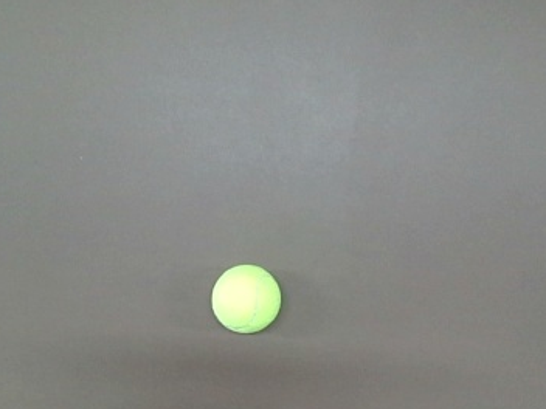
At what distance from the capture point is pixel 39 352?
61.3cm

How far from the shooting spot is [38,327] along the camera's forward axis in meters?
0.614

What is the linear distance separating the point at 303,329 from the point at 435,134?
23.7cm

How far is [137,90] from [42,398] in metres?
0.332

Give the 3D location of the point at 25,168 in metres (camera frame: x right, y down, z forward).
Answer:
(-0.249, -0.036, 0.618)

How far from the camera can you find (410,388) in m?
0.602

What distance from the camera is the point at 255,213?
2.006 feet

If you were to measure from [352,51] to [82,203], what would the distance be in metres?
0.310

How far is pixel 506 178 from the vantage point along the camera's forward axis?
605 mm

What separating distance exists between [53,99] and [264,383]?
14.05 inches

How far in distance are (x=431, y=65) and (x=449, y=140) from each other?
2.95 inches

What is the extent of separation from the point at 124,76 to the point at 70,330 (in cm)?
26.3

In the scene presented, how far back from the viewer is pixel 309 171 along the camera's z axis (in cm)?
61.1

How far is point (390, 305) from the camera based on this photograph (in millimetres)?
605

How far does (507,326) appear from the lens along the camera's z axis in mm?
601

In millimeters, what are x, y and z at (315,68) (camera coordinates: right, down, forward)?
(43, -132, 613)

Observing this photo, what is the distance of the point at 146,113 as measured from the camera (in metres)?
0.616

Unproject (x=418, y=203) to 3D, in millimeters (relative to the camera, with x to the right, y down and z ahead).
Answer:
(146, 0, 607)
